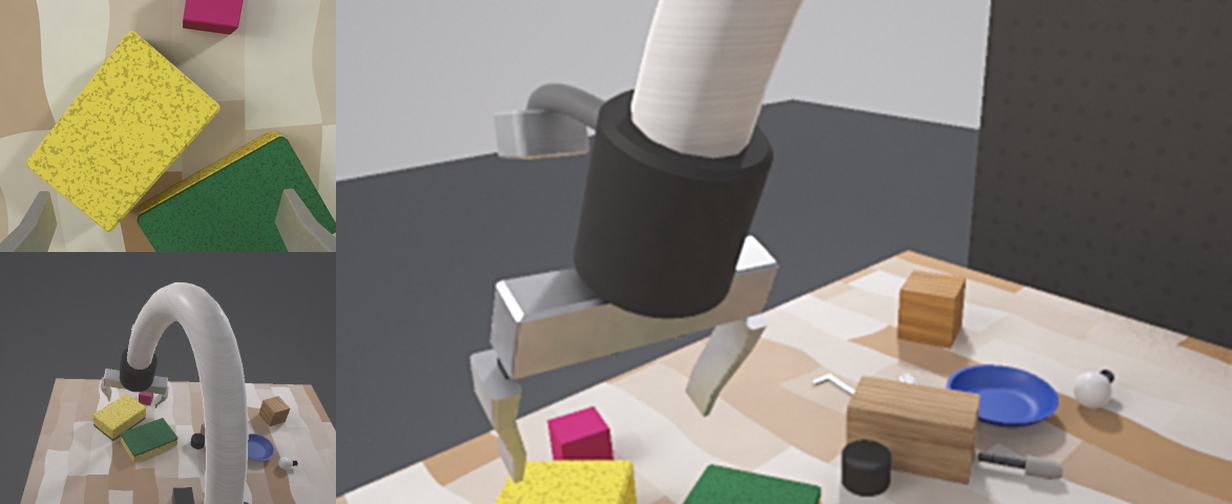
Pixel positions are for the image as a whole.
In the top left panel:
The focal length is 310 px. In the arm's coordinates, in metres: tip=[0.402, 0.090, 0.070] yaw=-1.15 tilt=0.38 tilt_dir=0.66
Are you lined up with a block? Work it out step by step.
Block: at (212, 15)
Where the gripper would land: (173, 155)
Gap right in the image ≈ 0.023 m
Gap up in the image ≈ 0.091 m
Image right, in the arm's axes = (cos(yaw), sin(yaw)) = (cos(-1.15), sin(-1.15)) = (0.408, -0.913)
Image up, in the arm's axes = (-sin(yaw), cos(yaw)) = (0.913, 0.408)
Move = gap right × image right + gap up × image up = 0.023 × (0.408, -0.913) + 0.091 × (0.913, 0.408) = (0.092, 0.016) m
Target = tip + move = (0.402, 0.090) + (0.092, 0.016) = (0.494, 0.106) m
Distance to move = √(0.092² + 0.016²) = 0.093 m
Lined up (within 0.02 m)? 0.093 ≥ 0.02, so no
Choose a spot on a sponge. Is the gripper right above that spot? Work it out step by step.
Sponge: at (122, 132)
Where the gripper would land: (173, 155)
Gap right in the image ≈ -0.030 m
Gap up in the image ≈ 0.023 m
Image right, in the arm's axes = (cos(yaw), sin(yaw)) = (cos(-1.15), sin(-1.15)) = (0.408, -0.913)
Image up, in the arm's axes = (-sin(yaw), cos(yaw)) = (0.913, 0.408)
Move = gap right × image right + gap up × image up = -0.030 × (0.408, -0.913) + 0.023 × (0.913, 0.408) = (0.009, 0.037) m
Target = tip + move = (0.402, 0.090) + (0.009, 0.037) = (0.411, 0.127) m
Distance to move = √(0.009² + 0.037²) = 0.038 m
Lined up (within 0.02 m)? 0.038 ≥ 0.02, so no
